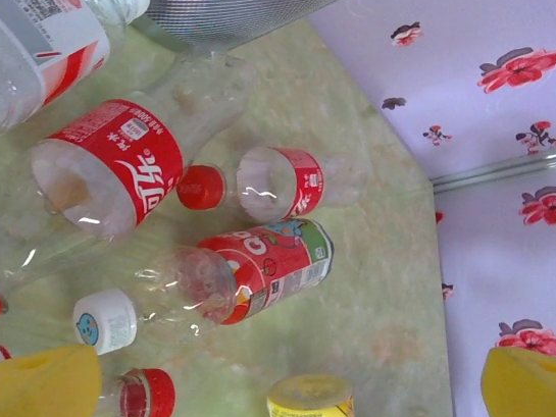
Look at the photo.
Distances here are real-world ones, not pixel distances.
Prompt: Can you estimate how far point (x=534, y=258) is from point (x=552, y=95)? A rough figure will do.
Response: 312 mm

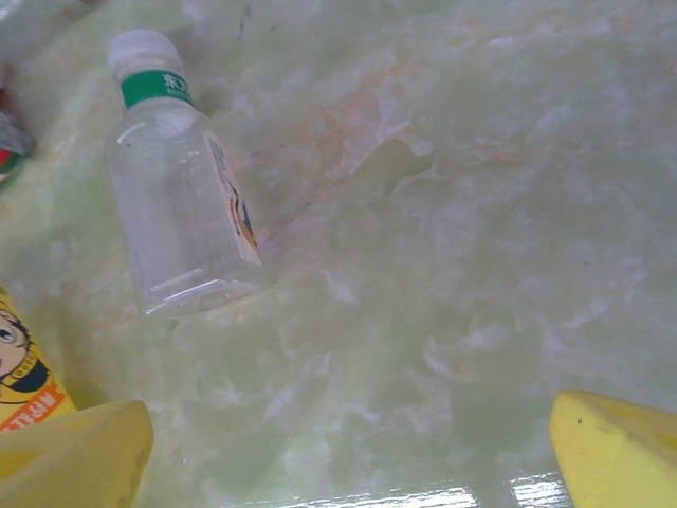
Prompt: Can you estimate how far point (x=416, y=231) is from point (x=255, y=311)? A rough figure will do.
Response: 104 mm

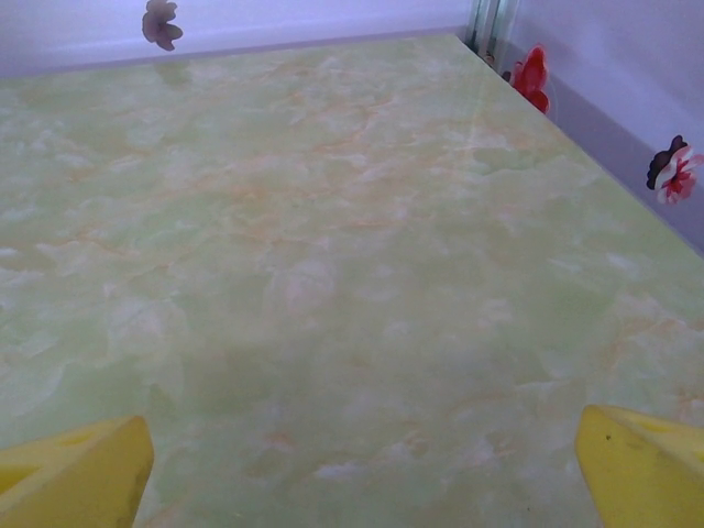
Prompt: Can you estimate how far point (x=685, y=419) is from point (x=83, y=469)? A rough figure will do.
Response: 197 mm

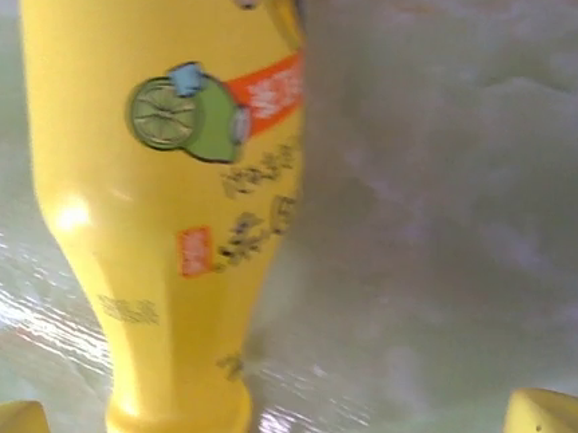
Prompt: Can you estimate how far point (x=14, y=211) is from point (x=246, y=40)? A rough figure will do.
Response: 111 mm

